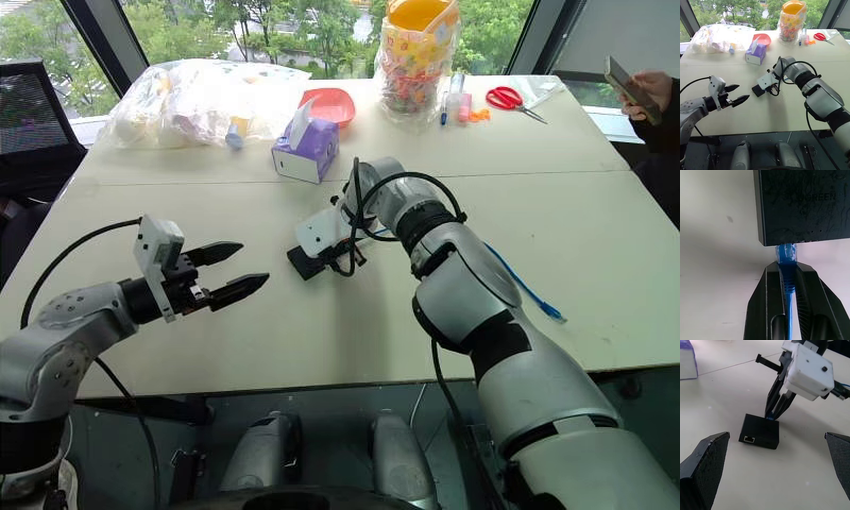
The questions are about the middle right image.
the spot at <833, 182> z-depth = 6.9 cm
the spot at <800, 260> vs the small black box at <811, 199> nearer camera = the small black box at <811, 199>
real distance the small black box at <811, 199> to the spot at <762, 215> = 2.2 cm
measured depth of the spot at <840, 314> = 6.0 cm
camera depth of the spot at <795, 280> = 8.4 cm
